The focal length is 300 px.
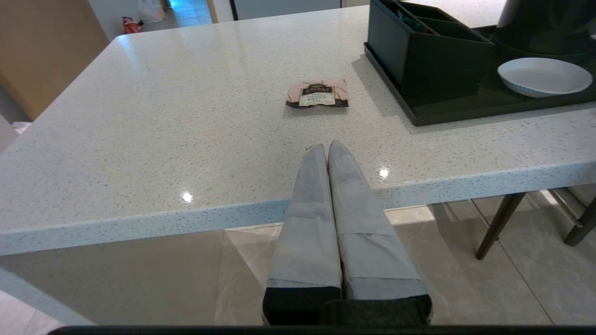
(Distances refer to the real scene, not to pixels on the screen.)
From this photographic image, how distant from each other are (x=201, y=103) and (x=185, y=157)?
13.1cm

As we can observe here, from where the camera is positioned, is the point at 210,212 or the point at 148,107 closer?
the point at 210,212

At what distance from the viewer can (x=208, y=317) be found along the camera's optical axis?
3.390 ft

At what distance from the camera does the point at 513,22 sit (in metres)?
0.462

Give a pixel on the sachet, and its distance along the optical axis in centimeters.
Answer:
[318,93], 44.3 centimeters

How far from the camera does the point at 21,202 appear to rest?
0.347m

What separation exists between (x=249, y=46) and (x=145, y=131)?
1.011 ft

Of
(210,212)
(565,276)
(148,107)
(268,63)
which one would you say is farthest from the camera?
(565,276)

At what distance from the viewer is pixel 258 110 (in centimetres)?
44.1

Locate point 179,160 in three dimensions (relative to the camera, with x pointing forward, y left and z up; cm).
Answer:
(37.2, 14.7, 1.3)

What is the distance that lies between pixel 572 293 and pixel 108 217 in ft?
4.623

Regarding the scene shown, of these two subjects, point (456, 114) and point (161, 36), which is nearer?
point (456, 114)

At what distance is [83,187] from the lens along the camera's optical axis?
0.355 metres

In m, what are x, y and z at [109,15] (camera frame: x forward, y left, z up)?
(3.064, 1.935, 1.585)

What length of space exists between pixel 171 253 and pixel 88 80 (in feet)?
1.510

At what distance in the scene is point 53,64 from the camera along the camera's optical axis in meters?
1.980

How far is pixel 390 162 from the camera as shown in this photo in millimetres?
339

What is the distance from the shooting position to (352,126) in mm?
394
